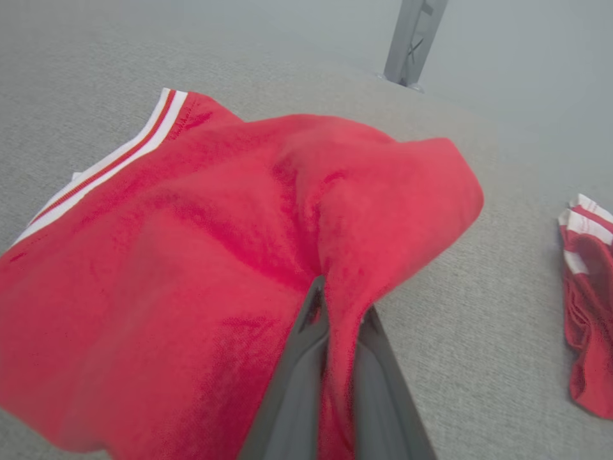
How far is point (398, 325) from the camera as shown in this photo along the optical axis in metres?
0.173

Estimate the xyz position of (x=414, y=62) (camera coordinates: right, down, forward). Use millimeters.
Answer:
(204, -317, 604)

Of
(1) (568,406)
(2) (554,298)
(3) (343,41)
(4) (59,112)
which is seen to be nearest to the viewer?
(1) (568,406)

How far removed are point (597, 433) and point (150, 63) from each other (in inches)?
17.43

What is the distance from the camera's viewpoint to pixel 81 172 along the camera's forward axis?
0.222 m

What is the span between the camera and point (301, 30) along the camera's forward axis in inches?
25.28

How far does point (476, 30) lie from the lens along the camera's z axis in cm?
52.6

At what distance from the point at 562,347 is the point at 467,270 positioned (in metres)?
0.072

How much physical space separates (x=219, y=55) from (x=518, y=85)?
1.680 ft

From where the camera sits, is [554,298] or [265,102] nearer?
[554,298]

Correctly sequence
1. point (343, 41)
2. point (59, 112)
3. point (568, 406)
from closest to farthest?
point (568, 406) < point (59, 112) < point (343, 41)

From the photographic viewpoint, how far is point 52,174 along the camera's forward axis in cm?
22.0

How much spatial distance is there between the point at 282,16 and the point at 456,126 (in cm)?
48.7

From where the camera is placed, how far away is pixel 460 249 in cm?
21.0

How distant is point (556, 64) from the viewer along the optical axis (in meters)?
0.500

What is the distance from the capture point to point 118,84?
0.957 ft

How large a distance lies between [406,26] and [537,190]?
1.467 ft

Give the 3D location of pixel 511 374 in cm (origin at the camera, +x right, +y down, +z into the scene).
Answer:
(11.5, 8.1, 16.2)

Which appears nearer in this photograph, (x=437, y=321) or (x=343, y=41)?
(x=437, y=321)

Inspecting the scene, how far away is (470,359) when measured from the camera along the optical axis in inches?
6.50

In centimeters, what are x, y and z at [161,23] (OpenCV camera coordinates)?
(-15.9, -22.8, 37.5)

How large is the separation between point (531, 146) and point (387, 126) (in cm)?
16.2

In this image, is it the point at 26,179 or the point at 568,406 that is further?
the point at 26,179
